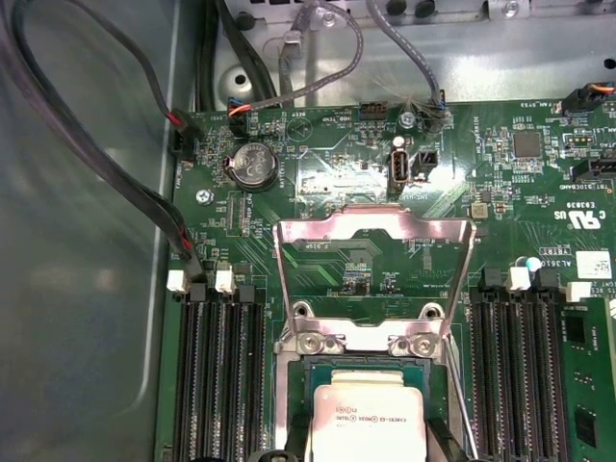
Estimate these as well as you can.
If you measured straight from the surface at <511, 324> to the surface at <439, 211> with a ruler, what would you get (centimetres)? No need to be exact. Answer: about 5 centimetres
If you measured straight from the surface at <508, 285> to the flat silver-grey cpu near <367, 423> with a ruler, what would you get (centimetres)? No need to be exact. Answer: about 8 centimetres
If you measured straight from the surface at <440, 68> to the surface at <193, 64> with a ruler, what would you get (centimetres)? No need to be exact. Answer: about 13 centimetres
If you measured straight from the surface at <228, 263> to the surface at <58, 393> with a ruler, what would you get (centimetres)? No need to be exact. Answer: about 8 centimetres
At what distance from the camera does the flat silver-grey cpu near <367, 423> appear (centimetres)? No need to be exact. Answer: about 15 centimetres
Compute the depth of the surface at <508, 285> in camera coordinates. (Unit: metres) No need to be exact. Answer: about 0.15 metres
